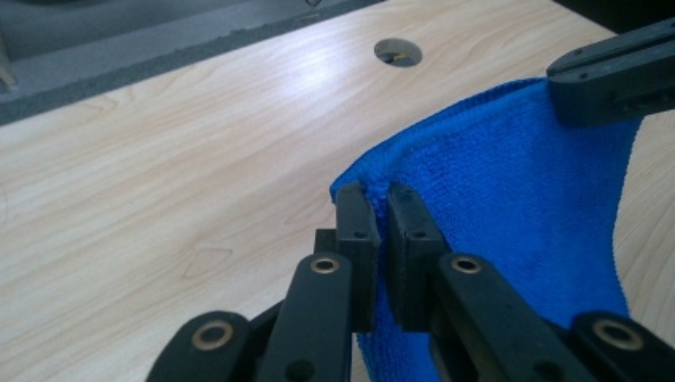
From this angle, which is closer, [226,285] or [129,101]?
[226,285]

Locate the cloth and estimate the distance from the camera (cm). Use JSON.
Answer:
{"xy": [510, 207], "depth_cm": 12.2}

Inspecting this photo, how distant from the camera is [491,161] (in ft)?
0.372

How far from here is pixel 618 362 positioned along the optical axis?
0.048m

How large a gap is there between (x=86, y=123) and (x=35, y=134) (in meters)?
0.034

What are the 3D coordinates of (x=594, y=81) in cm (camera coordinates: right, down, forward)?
(9.0, -3.8, 12.1)

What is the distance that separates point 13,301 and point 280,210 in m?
0.154

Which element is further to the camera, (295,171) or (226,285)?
(295,171)

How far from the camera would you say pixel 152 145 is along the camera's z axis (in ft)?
0.844

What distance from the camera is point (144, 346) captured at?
181mm

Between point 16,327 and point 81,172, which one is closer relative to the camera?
point 16,327

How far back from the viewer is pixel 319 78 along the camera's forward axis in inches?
12.38

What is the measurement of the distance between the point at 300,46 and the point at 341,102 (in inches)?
3.47

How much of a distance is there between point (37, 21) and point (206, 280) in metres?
1.609

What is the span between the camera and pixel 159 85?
295 millimetres

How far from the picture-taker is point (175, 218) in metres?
0.224

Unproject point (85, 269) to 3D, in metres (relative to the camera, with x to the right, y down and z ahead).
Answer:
(-0.149, 0.046, 0.202)

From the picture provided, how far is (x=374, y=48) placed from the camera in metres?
0.350
